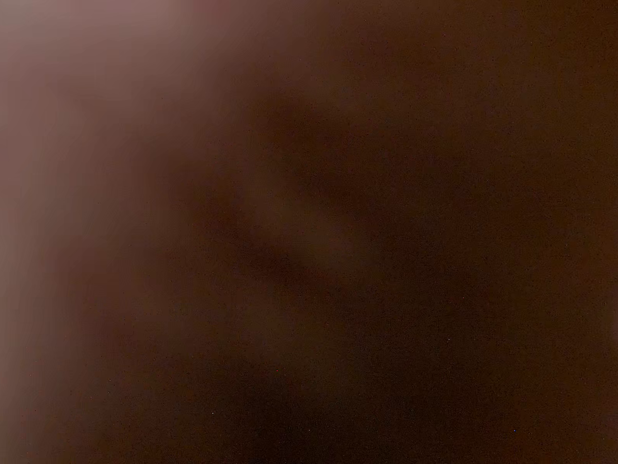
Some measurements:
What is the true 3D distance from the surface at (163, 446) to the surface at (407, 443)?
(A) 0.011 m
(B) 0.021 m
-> B
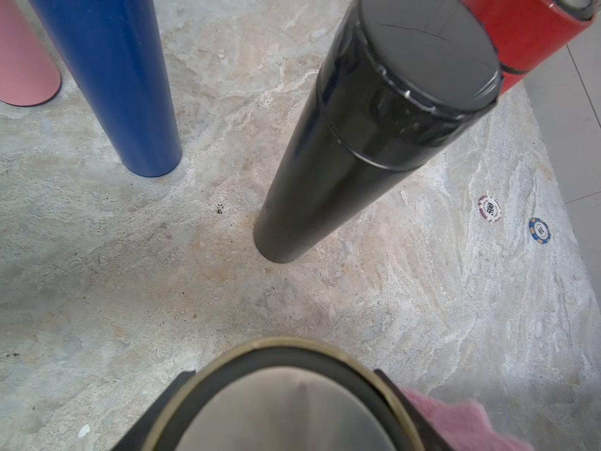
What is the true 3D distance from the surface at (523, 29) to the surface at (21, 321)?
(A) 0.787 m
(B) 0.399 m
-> B
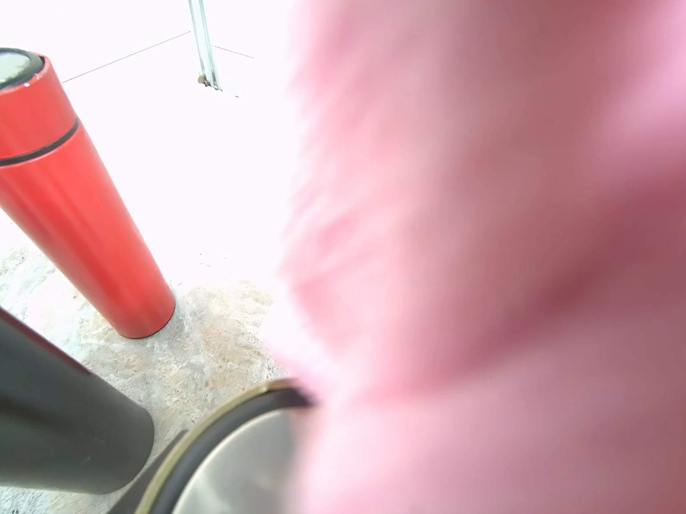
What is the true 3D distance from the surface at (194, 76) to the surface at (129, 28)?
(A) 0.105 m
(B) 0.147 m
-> B
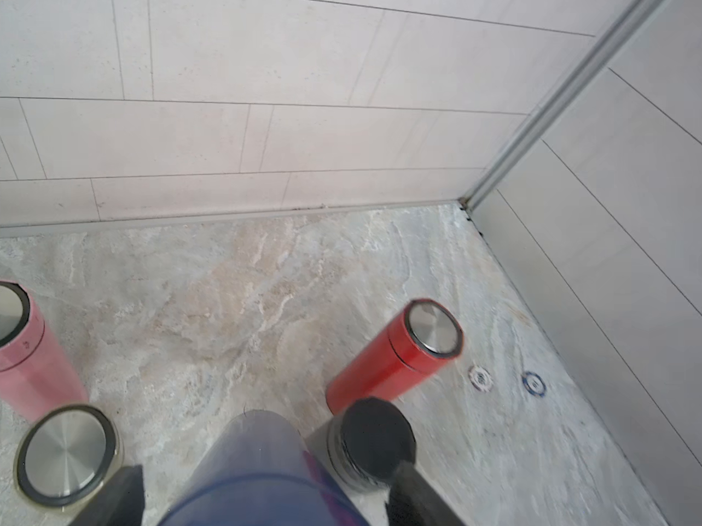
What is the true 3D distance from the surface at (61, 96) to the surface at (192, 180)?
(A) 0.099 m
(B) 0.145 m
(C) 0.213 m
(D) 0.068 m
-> C
